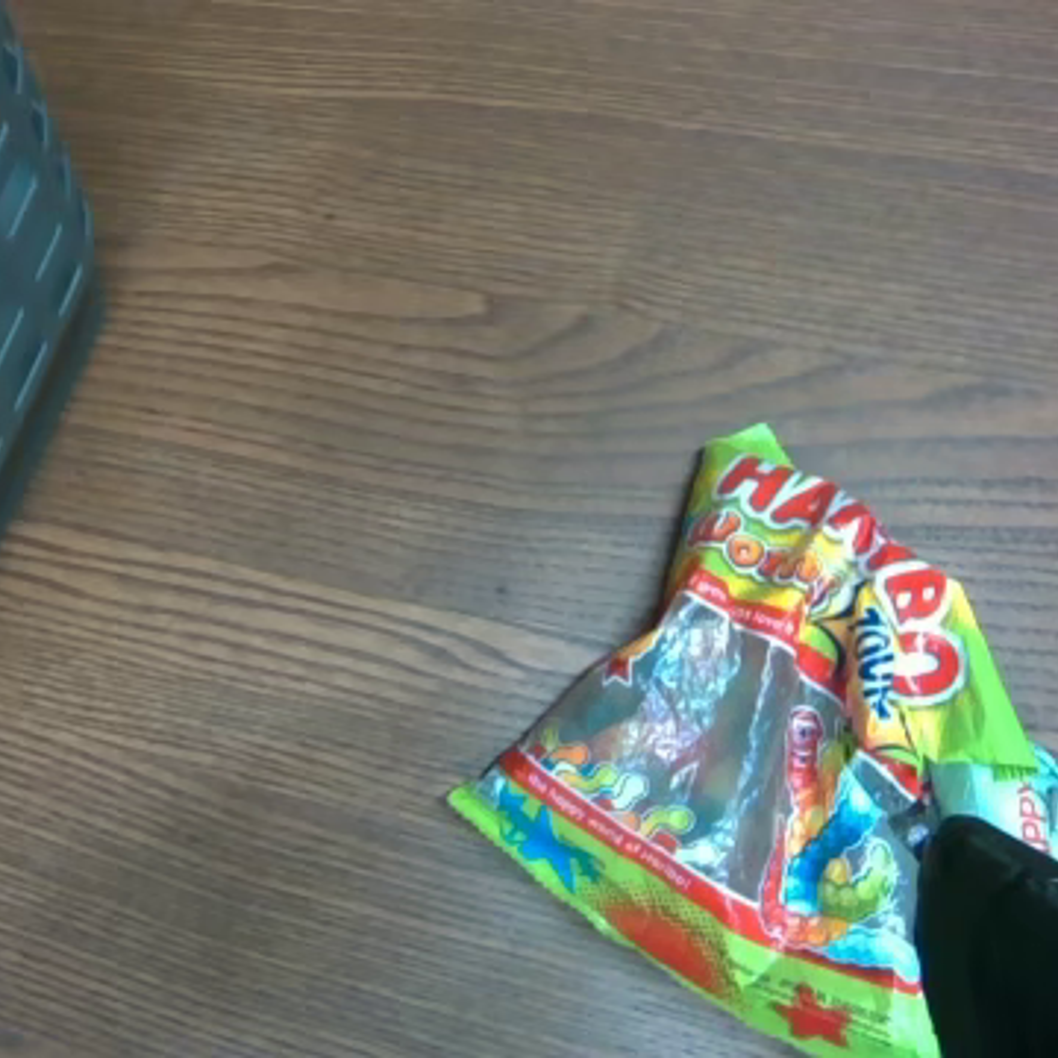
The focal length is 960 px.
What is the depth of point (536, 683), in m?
0.316
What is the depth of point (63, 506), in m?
0.352
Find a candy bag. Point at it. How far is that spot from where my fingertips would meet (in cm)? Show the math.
Where the fingertips would meet: at (395, 870), depth ≈ 9.5 cm
Candy bag: at (703, 797), depth ≈ 26.7 cm
Ahead = object depth - fingertip depth = 26.7 - 9.5 = 17.2 cm
Right of the fingertips ≈ 8.4 cm
Down from the fingertips ≈ 4.1 cm
Straight-line distance = sqrt(ahead^2 + right^2 + down^2) = sqrt(17.2^2 + 8.4^2 + 4.1^2) = 19.6 cm
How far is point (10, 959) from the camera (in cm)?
30.5
